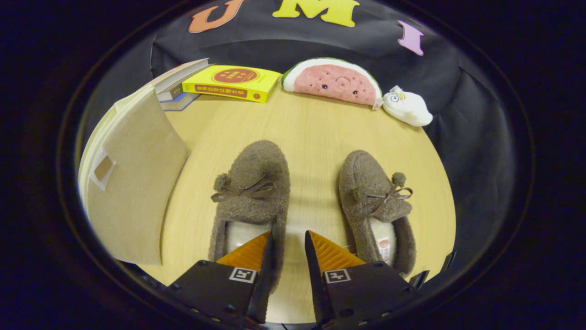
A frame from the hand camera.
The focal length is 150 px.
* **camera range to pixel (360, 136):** 31.2 centimetres
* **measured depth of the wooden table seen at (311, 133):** 28.8 centimetres
